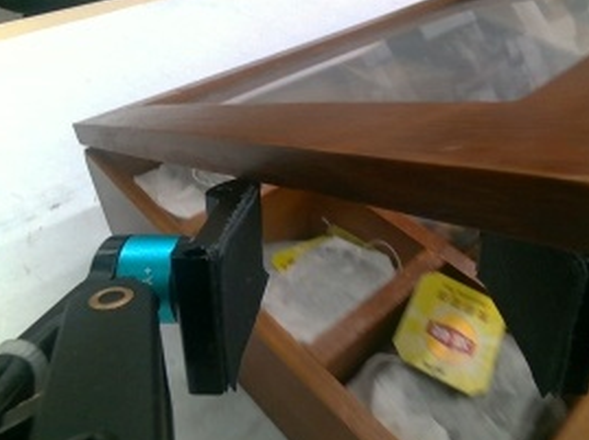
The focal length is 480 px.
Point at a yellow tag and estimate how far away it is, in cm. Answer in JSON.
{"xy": [452, 327], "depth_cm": 13.9}
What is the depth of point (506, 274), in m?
0.088
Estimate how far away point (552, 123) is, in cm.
6.4
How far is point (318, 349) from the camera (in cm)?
13.1
